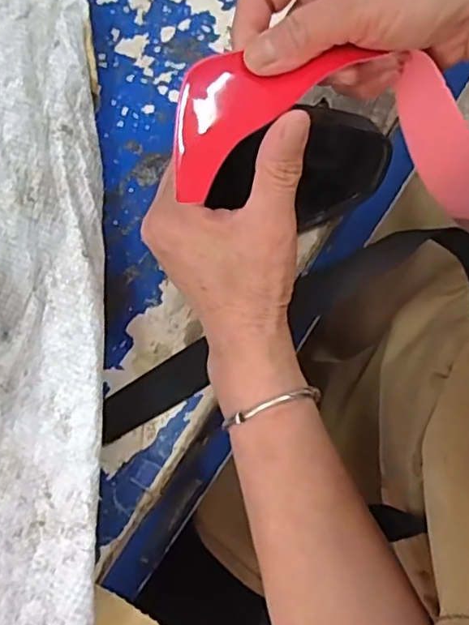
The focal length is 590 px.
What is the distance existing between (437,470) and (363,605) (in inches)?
2.81

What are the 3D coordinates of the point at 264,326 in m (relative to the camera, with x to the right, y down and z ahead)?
(0.015, 0.006, 0.292)

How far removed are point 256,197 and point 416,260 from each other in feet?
0.703

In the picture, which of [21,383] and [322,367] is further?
[322,367]

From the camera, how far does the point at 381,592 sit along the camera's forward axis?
285mm

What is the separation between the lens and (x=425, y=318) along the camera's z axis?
411 mm

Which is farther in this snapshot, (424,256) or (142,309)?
(424,256)

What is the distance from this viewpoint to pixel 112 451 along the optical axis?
0.342 m

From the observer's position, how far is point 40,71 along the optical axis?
35.0 centimetres

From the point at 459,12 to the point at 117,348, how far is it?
0.248 meters

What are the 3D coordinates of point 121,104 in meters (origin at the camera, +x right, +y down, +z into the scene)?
(-0.073, -0.136, 0.377)

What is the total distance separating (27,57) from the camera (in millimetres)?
365

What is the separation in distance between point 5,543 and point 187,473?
15.0 cm

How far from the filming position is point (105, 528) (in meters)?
0.334

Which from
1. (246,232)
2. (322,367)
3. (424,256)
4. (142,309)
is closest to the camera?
(246,232)

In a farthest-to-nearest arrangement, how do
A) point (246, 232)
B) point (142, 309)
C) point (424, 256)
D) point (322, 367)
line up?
1. point (322, 367)
2. point (424, 256)
3. point (142, 309)
4. point (246, 232)

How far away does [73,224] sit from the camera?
1.058 feet

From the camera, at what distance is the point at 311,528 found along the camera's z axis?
283 mm

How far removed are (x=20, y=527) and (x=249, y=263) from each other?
17.7 cm

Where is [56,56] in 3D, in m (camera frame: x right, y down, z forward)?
(-0.107, -0.154, 0.347)

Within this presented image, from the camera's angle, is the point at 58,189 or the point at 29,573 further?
the point at 58,189

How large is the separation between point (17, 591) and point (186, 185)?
0.703 feet

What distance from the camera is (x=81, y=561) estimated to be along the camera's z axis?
28.7 centimetres
